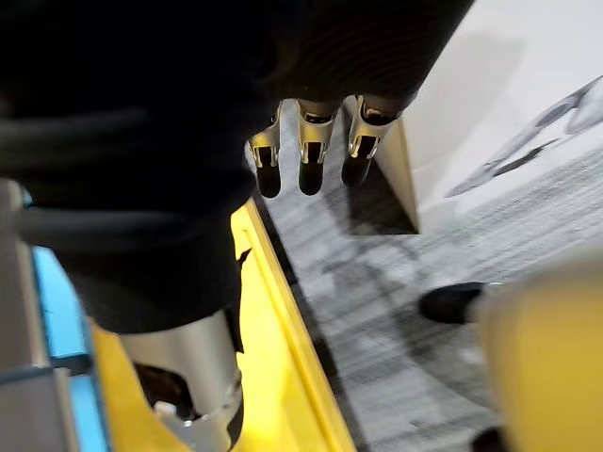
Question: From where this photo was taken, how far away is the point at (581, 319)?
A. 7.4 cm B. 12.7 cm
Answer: B.

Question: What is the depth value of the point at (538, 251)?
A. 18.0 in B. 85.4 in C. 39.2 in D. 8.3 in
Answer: A.

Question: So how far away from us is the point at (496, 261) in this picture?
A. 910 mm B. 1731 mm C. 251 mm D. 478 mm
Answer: D.

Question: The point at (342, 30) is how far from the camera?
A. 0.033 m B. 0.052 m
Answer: B.

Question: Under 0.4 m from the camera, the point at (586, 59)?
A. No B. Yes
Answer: B.

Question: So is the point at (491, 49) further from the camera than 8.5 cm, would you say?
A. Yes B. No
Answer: A.

